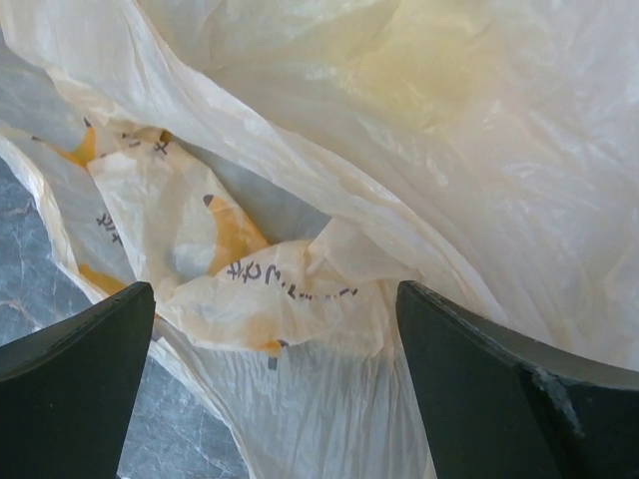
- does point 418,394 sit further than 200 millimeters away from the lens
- No.
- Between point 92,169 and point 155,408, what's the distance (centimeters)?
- approx 13.7 centimeters
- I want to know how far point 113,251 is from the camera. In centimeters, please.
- Maybe 21.7 centimeters.
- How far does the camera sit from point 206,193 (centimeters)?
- Looks like 21.8 centimeters.
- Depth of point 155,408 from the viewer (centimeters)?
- About 23.5 centimeters.
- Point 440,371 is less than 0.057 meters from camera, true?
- No.
